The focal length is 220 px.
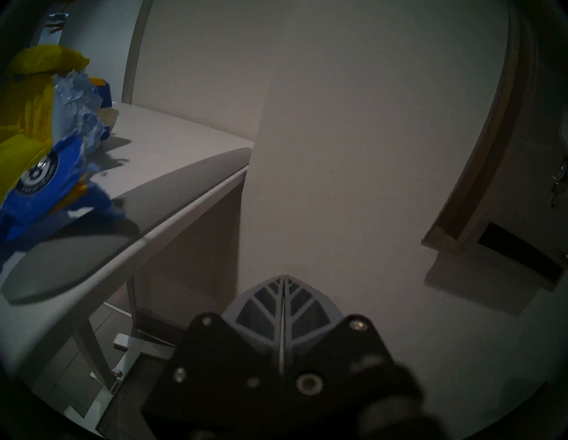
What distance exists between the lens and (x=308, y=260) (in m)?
0.350

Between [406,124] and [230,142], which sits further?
[230,142]

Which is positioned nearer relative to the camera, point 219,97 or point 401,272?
point 401,272

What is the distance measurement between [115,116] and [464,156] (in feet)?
1.444

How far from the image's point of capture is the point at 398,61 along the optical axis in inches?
8.61

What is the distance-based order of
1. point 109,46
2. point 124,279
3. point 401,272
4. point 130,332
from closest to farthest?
point 124,279 → point 401,272 → point 109,46 → point 130,332

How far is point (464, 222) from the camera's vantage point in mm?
254

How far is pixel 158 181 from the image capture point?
7.57 inches

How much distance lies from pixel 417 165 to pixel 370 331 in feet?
0.880

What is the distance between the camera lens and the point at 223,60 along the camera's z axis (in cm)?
47.0

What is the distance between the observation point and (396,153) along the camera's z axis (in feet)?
0.869

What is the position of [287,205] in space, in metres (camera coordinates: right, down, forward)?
(0.007, -0.023, 0.313)

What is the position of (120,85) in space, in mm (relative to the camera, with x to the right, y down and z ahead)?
(-663, -552, 731)

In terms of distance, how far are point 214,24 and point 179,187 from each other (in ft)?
1.653

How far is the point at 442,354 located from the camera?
421 millimetres

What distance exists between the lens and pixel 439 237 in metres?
0.300

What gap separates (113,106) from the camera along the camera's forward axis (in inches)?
18.09

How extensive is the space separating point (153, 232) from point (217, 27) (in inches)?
22.08

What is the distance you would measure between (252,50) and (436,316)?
0.692m

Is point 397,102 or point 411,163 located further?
point 411,163

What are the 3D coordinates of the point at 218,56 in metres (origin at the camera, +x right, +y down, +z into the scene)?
(-0.157, -0.398, 0.467)

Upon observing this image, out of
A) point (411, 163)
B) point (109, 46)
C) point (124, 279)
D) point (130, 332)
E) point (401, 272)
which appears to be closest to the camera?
point (124, 279)

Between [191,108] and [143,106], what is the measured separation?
0.150 meters
